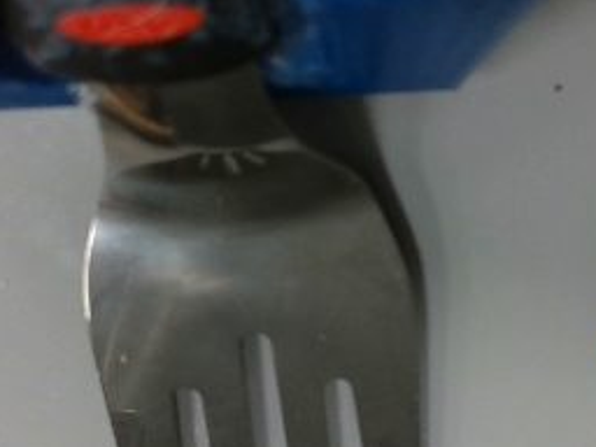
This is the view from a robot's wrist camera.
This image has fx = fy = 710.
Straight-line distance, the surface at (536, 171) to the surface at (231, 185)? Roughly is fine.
4 centimetres
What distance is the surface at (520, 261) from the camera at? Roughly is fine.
9 centimetres
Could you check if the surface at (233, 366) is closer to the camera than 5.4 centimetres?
no
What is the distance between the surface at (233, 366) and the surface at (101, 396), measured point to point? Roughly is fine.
2 centimetres
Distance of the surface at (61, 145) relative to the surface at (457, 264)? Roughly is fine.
5 centimetres
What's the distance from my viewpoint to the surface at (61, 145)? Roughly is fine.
9 centimetres
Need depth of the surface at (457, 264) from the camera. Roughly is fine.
9 centimetres
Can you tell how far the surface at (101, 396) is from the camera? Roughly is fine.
10 centimetres
